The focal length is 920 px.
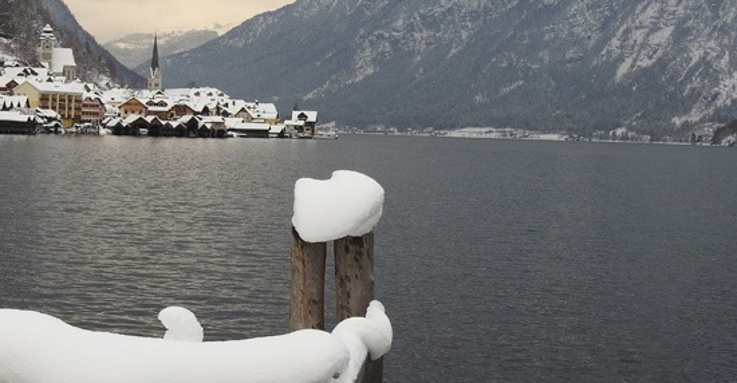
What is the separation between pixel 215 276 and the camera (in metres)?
41.6

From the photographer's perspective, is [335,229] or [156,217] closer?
[335,229]

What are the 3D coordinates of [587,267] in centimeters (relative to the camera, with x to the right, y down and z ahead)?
(1173, 405, 5117)

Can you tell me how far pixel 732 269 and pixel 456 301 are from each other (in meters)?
21.5

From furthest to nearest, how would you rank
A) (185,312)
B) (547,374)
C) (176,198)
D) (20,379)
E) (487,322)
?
(176,198) > (487,322) > (547,374) > (185,312) > (20,379)

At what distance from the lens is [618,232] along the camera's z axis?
68.8 m

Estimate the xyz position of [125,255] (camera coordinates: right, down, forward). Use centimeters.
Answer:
(-1238, 326, 4592)

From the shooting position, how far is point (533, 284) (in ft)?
146

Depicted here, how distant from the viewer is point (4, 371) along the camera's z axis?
7.82 meters

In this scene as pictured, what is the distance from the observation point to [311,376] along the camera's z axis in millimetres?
8248

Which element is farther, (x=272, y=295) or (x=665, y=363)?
(x=272, y=295)

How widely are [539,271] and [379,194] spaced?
38.4 meters

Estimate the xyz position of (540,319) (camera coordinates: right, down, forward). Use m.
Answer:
(6.59, 4.92, 36.59)

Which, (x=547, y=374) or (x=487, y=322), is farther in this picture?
(x=487, y=322)

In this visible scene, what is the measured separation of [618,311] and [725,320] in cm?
408

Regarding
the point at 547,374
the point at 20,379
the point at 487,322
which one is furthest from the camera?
the point at 487,322

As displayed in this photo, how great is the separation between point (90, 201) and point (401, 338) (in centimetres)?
4540

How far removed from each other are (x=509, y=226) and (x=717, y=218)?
24741 mm

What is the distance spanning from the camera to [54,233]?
5206cm

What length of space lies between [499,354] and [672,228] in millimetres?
47158

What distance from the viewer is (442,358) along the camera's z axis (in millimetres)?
29629

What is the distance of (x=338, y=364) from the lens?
27.8 feet

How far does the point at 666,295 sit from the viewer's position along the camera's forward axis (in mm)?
43906
